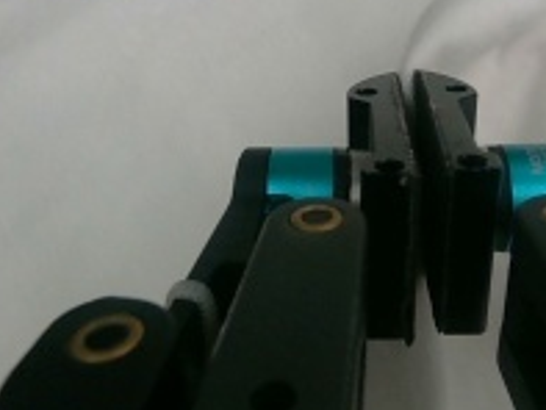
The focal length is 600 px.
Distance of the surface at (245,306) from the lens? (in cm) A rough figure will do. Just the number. 6
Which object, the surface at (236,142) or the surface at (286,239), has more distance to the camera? surface at (236,142)
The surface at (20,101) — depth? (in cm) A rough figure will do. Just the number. 16
